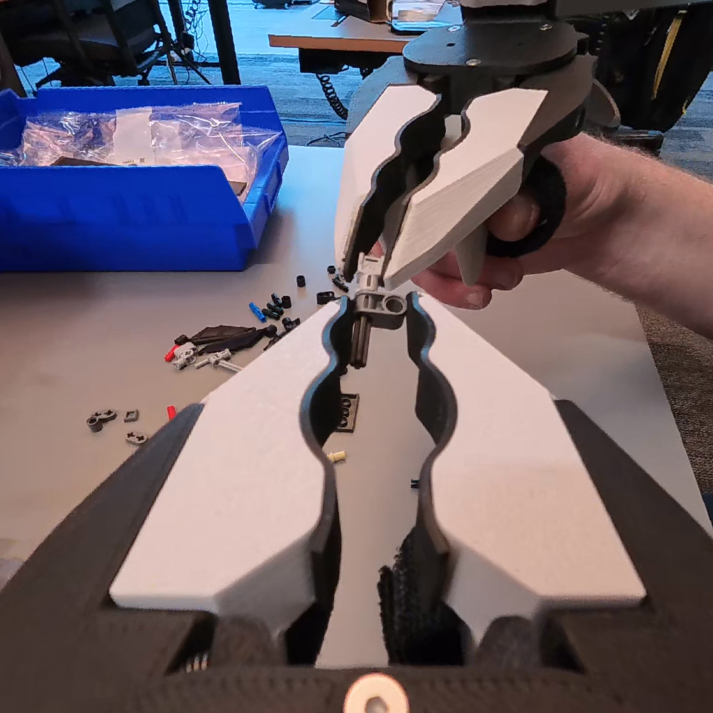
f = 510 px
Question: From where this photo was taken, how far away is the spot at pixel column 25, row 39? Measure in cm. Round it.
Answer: 204 cm

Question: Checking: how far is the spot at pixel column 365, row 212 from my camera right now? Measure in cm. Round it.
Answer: 16 cm

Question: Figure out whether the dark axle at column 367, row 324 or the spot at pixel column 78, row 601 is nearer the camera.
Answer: the spot at pixel column 78, row 601

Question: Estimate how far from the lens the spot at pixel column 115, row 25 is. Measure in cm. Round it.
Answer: 198 cm

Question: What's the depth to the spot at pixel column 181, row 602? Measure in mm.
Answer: 64 mm

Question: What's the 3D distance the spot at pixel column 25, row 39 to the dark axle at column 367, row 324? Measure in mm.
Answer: 2588 mm

